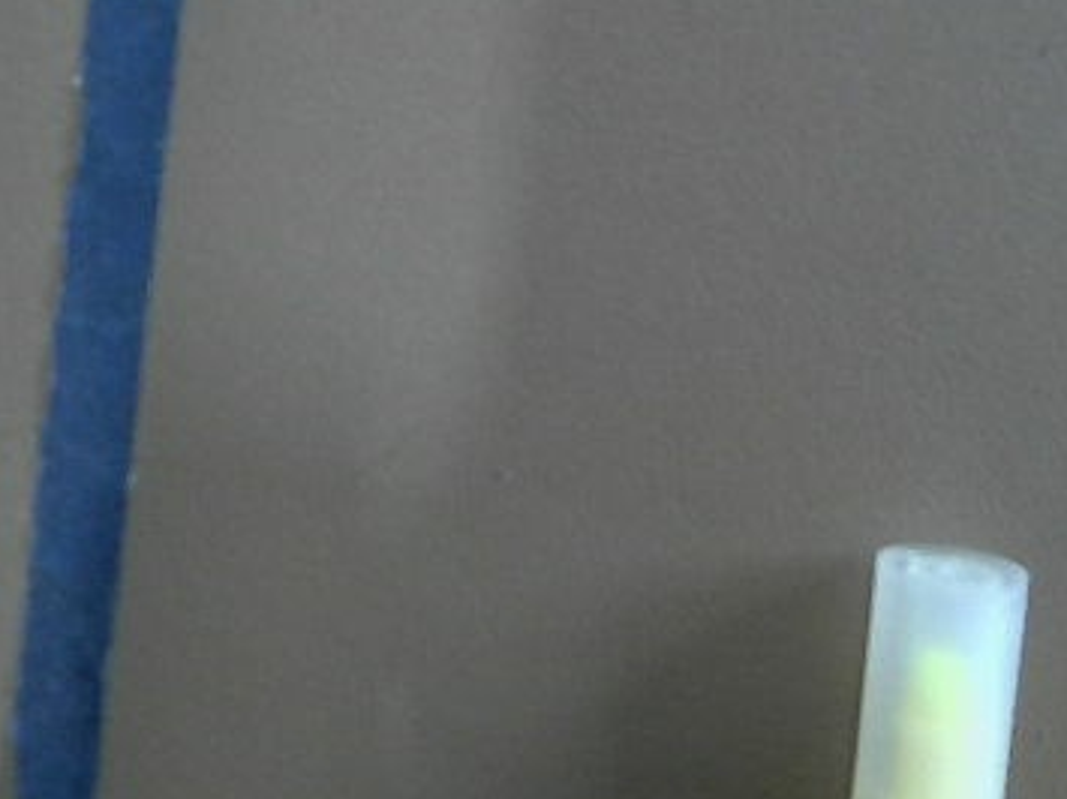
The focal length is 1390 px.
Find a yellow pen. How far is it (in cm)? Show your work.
Pixel: (951, 608)
Opposite edges: (858, 754), (1005, 770)
Span in the image = sqrt((1005 - 858)^2 + (770 - 754)^2) = 148 px
Real span: about 1.6 cm
Distance = focal length * real span / span in the image = 1390 * 1.6 / 148 = 15.0 cm
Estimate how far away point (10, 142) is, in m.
0.149
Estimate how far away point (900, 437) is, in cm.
15.1
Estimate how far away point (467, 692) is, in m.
0.153
